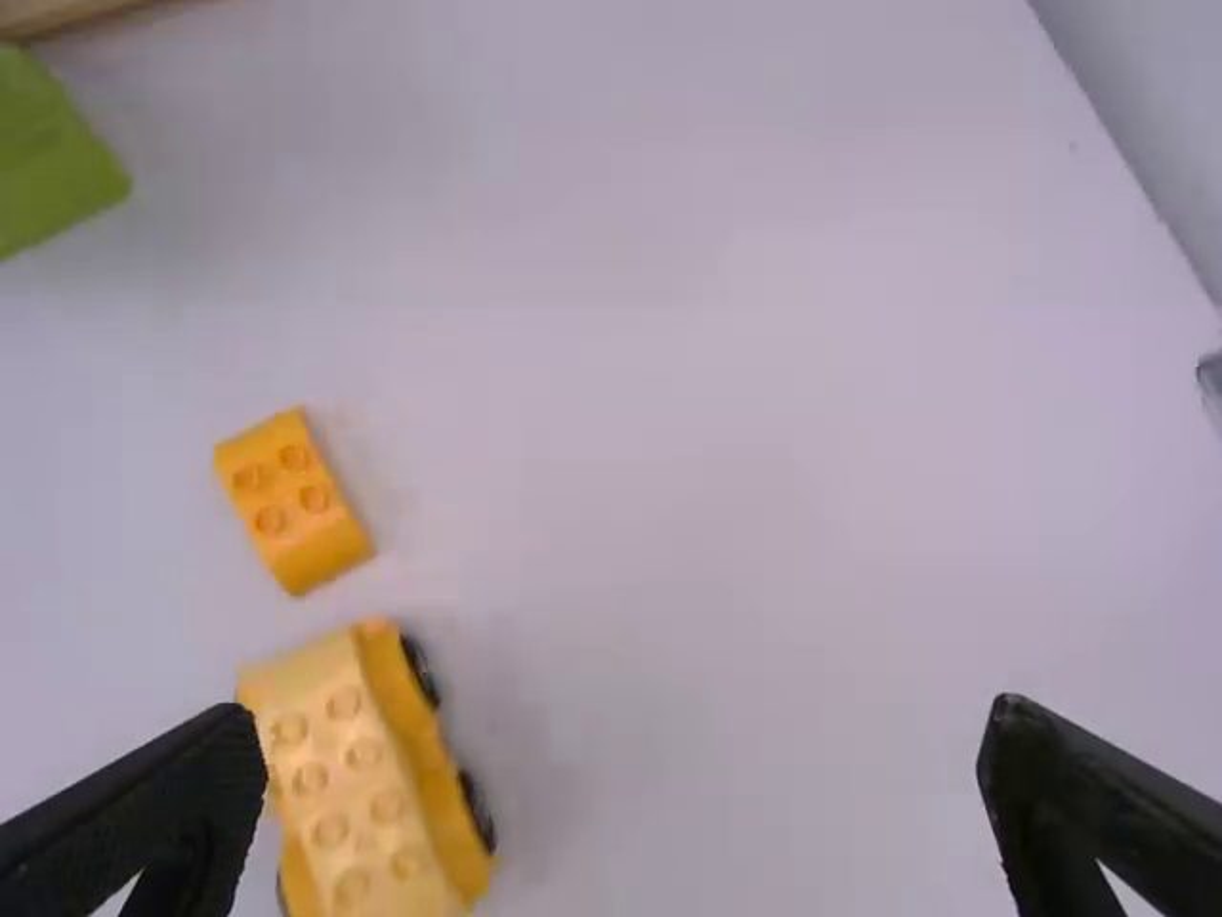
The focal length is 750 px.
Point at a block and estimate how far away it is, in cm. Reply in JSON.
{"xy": [302, 526], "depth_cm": 24.0}
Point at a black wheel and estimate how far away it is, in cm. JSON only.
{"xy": [478, 803], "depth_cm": 22.7}
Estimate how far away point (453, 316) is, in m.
0.29
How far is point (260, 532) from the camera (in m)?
0.24
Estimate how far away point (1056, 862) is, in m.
0.08
